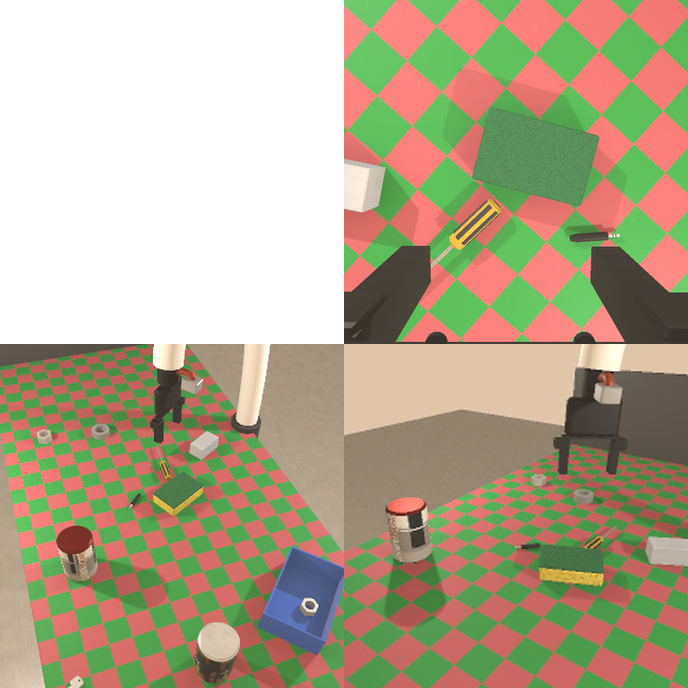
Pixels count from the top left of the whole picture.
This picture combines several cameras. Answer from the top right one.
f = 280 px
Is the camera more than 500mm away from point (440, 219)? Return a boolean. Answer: false
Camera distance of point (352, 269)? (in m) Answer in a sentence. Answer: The distance from the camera to point (352, 269) is 0.303m.
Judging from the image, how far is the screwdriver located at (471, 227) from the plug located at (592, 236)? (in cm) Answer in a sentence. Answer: The 3D distance between the screwdriver located at (471, 227) and the plug located at (592, 236) comes to 13.1cm.
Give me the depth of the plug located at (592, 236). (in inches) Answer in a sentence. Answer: From where the picture was taken, the plug located at (592, 236) is about 11.9in away.
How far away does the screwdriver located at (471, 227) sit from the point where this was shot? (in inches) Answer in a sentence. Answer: In camera coordinates, the screwdriver located at (471, 227) has a depth of 11.3in.
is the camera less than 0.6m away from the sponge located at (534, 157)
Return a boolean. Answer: true
